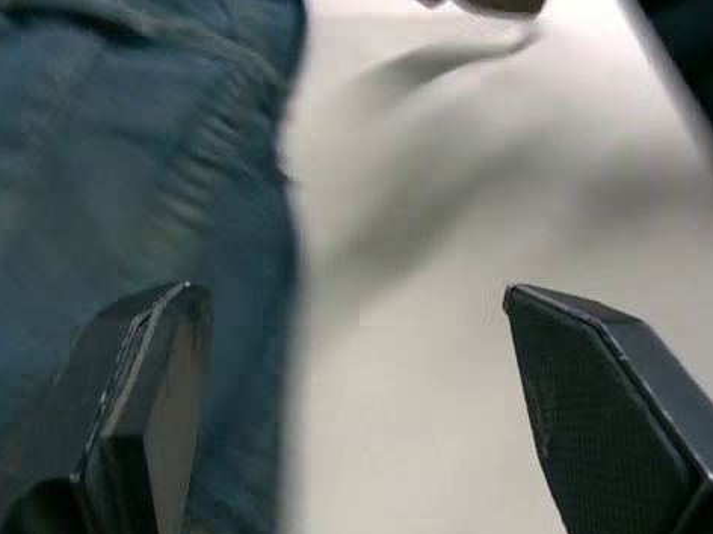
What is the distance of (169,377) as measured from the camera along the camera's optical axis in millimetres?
66

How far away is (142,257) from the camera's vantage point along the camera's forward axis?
0.550 feet

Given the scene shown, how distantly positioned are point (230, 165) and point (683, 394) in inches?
6.70

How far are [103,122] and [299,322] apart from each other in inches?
4.00

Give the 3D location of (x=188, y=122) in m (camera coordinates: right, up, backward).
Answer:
(-0.061, 0.052, -0.213)

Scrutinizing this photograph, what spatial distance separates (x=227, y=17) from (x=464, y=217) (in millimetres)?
147

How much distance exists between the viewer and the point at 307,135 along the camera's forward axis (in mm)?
248

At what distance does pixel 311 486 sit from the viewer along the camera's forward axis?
0.449ft

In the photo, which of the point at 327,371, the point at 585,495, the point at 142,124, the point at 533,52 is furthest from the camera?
the point at 533,52

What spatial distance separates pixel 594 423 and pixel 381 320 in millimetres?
115

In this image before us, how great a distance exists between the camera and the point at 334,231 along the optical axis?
8.21 inches

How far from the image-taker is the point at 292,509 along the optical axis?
0.433 feet

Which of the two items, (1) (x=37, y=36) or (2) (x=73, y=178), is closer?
(2) (x=73, y=178)

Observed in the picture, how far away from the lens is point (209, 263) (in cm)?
17.5

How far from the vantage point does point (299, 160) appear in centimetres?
23.4

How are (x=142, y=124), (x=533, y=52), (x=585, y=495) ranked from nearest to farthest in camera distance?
(x=585, y=495)
(x=142, y=124)
(x=533, y=52)

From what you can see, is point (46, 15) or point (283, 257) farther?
point (46, 15)

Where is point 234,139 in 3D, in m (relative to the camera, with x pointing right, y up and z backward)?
(-0.045, 0.047, -0.217)

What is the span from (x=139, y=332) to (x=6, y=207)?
0.417 ft

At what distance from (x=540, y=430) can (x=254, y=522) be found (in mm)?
72

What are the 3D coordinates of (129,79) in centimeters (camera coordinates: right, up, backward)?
(-8.7, 7.2, -22.4)

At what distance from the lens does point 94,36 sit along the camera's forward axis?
241mm

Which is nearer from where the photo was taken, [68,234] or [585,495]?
[585,495]
